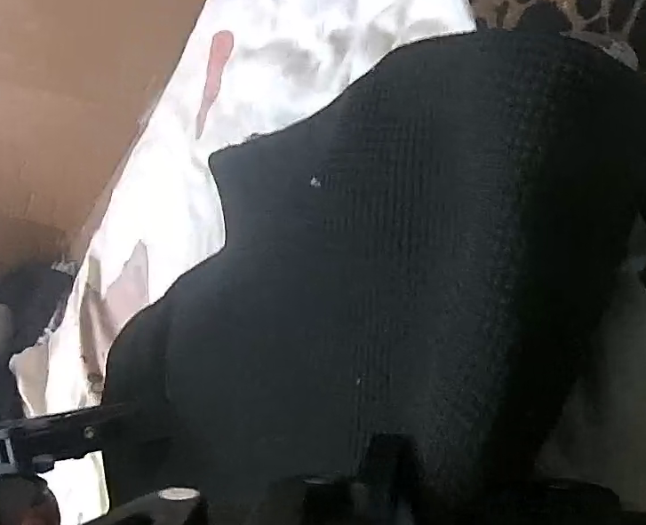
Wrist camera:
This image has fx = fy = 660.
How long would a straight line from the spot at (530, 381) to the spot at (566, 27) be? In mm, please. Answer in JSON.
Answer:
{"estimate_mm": 104}
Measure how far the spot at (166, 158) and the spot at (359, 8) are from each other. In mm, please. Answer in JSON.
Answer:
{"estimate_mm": 253}
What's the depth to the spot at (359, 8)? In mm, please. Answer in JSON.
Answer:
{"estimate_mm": 266}
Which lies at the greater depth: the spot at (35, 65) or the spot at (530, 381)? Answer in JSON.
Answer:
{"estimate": "spot at (35, 65)"}
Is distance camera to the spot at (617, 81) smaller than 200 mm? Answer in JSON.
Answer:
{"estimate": true}
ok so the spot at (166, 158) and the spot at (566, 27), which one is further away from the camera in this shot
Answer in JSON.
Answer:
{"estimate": "spot at (166, 158)"}
